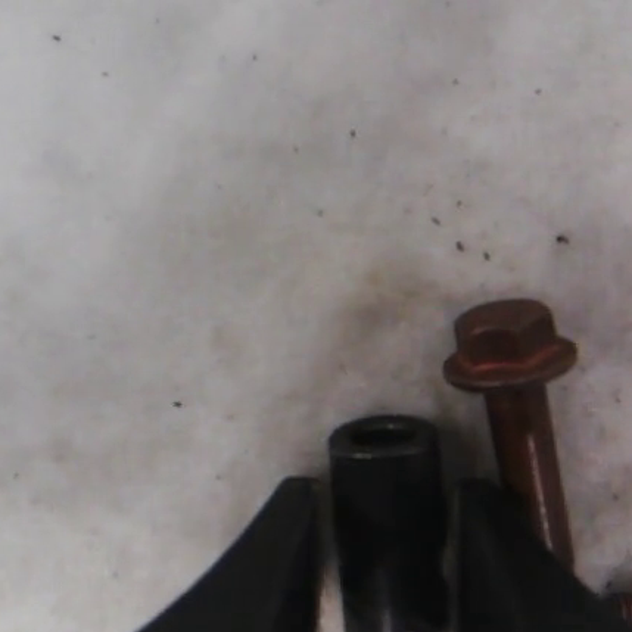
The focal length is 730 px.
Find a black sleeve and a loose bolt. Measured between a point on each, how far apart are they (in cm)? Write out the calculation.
Black sleeve: pixel (388, 545), depth ≈ 10.9 cm
Loose bolt: pixel (520, 419), depth ≈ 11.1 cm
Difference in the image plane ≈ 2.7 cm
Depth difference = 11.1 − 10.9 = 0.2 cm
Distance = √(difference in the image plane² + depth difference²) = √(2.7² + 0.2²) = 2.7 cm
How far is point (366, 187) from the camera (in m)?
0.114
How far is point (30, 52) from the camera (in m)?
0.108
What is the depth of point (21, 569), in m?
0.123
